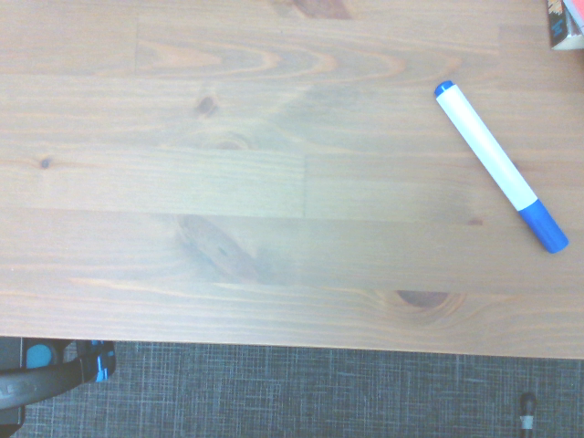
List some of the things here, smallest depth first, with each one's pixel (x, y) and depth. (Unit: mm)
blue and white marker: [449, 96], 358 mm
book: [564, 33], 359 mm

